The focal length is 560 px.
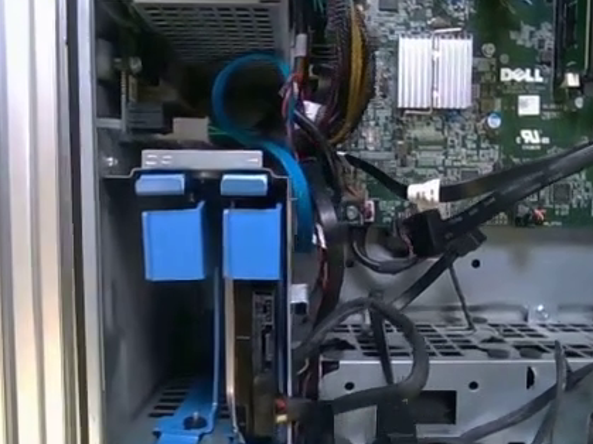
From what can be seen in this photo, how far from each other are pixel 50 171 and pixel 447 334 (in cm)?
26.8

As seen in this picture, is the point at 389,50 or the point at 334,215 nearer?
the point at 334,215

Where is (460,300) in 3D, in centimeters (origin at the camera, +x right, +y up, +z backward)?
(9.9, -4.7, -33.3)

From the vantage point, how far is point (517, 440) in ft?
0.867

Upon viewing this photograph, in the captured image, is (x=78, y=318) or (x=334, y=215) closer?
(x=78, y=318)

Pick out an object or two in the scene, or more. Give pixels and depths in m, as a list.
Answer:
- green board [524, 77]: 0.337 m
- disk [256, 317]: 0.213 m

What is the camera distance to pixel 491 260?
355mm

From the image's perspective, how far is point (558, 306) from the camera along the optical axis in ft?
1.166

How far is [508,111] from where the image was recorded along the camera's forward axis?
339 mm

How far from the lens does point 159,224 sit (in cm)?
20.7

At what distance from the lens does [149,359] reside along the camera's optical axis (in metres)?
0.273

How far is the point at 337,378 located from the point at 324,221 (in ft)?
0.263

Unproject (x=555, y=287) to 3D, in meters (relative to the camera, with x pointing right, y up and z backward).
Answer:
(0.168, -0.043, -0.355)

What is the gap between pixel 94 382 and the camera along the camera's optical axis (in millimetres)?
198

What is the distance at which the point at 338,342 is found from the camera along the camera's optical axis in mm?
295

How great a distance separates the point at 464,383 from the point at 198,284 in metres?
0.174

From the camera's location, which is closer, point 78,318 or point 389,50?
point 78,318

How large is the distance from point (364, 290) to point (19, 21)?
0.276m
